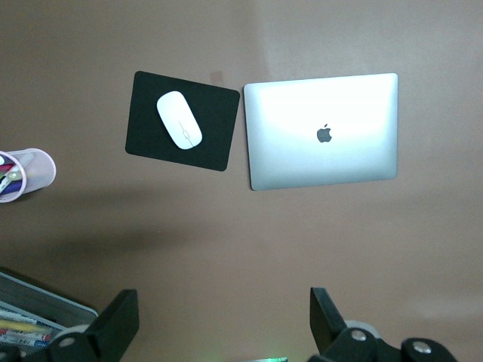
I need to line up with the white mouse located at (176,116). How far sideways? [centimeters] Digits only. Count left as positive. 11.7
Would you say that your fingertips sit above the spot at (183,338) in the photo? yes
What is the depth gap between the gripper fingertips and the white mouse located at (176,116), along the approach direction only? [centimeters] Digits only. 40.4
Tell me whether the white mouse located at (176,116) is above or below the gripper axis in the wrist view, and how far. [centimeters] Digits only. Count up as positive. 15.6
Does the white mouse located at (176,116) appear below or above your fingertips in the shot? above
